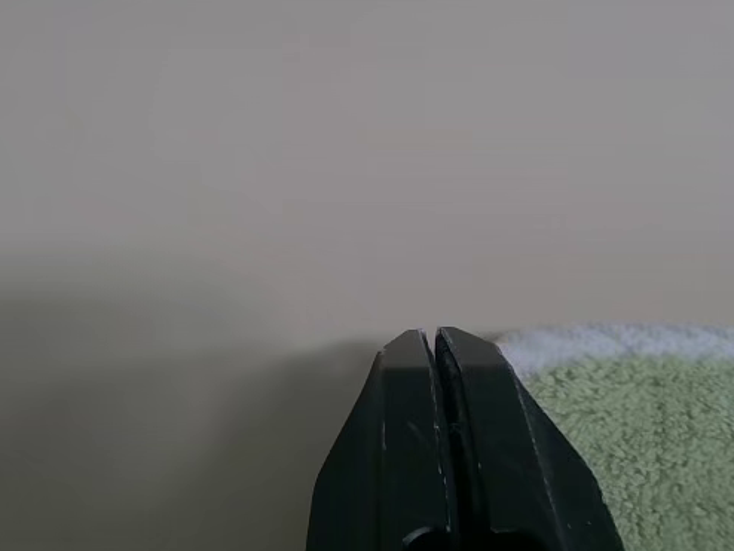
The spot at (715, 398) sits 10.0 cm from the camera.
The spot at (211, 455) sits 9.0 cm from the camera.
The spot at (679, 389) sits 9.9 cm from the camera.
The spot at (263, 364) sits 10.5 cm from the camera.
